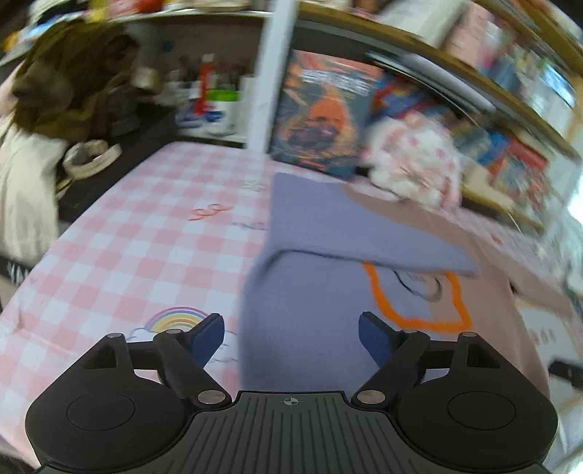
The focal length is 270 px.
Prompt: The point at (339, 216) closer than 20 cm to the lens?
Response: nope

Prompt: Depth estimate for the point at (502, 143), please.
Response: That's 54.5 cm.

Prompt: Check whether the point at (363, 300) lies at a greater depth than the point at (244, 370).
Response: yep

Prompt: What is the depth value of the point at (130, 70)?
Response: It's roughly 37.7 cm from the lens.

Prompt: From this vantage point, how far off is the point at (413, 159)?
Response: It's about 46.6 cm away.

